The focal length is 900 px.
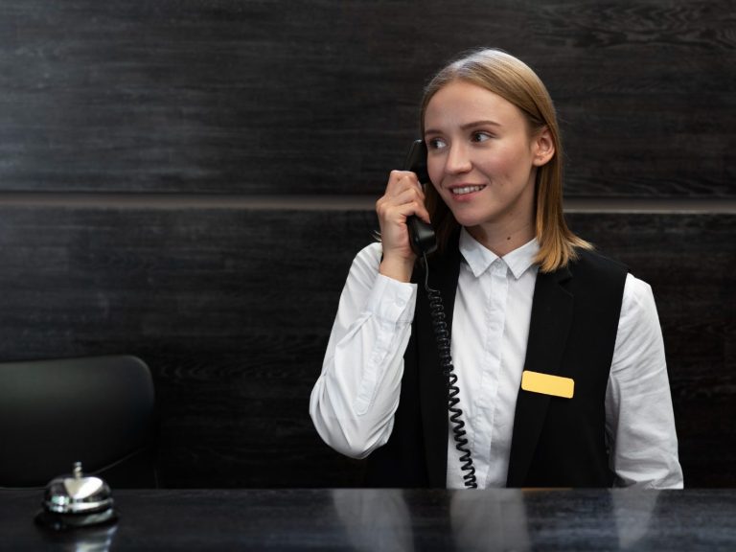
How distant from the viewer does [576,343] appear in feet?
5.45

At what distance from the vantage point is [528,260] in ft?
5.68

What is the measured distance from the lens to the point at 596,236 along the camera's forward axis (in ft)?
7.54

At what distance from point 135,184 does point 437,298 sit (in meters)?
0.97

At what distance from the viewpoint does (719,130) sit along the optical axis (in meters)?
2.29

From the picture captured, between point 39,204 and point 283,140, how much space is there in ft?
2.10

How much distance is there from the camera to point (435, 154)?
5.45 ft

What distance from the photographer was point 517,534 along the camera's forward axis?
1050 millimetres

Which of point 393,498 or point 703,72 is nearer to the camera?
point 393,498

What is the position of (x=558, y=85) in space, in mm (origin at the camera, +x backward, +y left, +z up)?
(-2262, -480, 480)

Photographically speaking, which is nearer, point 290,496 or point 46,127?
point 290,496

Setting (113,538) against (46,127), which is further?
(46,127)

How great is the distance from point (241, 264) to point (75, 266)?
0.42m

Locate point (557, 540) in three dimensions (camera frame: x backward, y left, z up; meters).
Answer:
(-1.03, -0.22, -0.30)

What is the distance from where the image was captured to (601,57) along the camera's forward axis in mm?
2260

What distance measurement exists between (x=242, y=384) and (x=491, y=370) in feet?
2.88

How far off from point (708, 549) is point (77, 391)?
1444mm

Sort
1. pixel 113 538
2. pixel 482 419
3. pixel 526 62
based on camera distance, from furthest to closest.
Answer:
pixel 526 62 > pixel 482 419 > pixel 113 538

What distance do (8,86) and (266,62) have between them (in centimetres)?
65

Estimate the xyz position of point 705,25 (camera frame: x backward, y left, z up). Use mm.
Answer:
(-2260, -852, 632)

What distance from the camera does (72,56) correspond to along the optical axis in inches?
87.9

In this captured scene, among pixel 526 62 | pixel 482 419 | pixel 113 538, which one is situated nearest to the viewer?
pixel 113 538

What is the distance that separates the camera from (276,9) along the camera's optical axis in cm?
224
